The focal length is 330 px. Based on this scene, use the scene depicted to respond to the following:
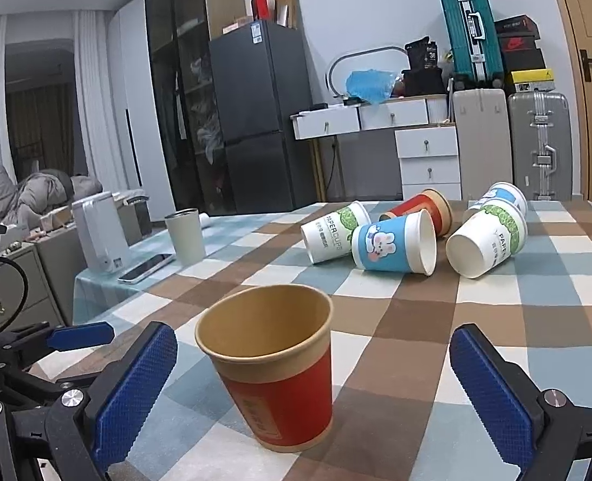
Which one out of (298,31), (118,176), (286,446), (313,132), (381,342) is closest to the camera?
(286,446)

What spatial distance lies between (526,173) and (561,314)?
161.8 centimetres

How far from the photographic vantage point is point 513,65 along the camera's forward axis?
1.369 metres

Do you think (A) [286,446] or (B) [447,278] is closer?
(A) [286,446]

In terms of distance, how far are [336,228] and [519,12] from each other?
2332 millimetres

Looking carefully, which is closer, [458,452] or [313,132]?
[458,452]

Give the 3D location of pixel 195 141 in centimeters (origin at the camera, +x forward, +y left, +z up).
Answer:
(276.1, 89.3, 87.3)

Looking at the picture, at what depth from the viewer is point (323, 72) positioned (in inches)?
91.31

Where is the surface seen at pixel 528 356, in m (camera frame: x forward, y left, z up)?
(0.182, -0.162, -0.083)

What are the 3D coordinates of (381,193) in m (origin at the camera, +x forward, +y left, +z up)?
(2.361, -0.624, 0.346)

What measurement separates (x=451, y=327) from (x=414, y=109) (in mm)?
1732

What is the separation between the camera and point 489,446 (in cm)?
12.9

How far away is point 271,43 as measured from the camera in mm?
1997

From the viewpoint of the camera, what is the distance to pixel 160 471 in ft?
0.503

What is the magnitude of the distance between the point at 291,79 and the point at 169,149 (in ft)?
4.607

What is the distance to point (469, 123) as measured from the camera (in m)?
1.521

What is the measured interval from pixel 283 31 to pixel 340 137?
0.932 meters

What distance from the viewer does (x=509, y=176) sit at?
1.485 m

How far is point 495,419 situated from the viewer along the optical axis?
0.068m

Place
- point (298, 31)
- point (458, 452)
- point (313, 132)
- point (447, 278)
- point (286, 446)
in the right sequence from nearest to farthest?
point (458, 452)
point (286, 446)
point (447, 278)
point (313, 132)
point (298, 31)

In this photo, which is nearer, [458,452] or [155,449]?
[458,452]

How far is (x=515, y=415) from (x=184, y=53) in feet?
9.986

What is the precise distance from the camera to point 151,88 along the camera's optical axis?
272.5 centimetres
